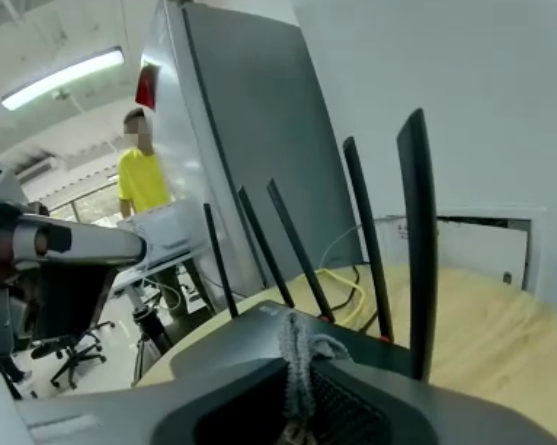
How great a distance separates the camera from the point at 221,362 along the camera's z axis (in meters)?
0.213

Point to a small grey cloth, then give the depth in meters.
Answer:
(301,357), 0.092 meters

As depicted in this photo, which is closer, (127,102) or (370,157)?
(370,157)

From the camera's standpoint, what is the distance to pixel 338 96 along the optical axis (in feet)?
1.578

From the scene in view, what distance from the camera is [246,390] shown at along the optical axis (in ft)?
0.214

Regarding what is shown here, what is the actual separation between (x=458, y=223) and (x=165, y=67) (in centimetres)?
74.8

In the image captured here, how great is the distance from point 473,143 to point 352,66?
0.970ft

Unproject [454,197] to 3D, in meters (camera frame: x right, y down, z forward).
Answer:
(0.300, -0.053, 0.311)

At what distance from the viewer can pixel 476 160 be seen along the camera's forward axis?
0.855 ft

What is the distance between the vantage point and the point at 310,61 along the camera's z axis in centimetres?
70.4

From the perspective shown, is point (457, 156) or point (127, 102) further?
point (127, 102)

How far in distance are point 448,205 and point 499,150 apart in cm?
12.9

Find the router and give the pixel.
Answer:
(329, 332)

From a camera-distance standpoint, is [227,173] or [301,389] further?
[227,173]

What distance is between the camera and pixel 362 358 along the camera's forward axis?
0.158 metres

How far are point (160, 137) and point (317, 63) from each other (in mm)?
530

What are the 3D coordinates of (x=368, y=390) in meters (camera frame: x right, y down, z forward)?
(0.031, 0.059, 0.060)

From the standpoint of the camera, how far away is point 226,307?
0.728 meters

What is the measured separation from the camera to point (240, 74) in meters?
0.541
